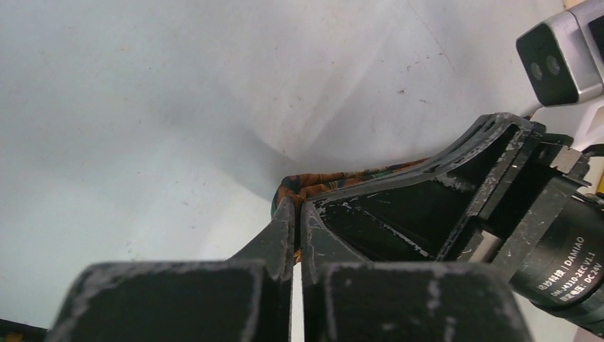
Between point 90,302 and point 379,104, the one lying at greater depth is point 379,104.
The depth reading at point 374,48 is 23.3 cm.
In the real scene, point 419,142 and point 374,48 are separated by 9.6 cm, point to point.
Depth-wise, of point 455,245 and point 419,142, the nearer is point 455,245.
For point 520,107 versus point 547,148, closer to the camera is point 547,148.
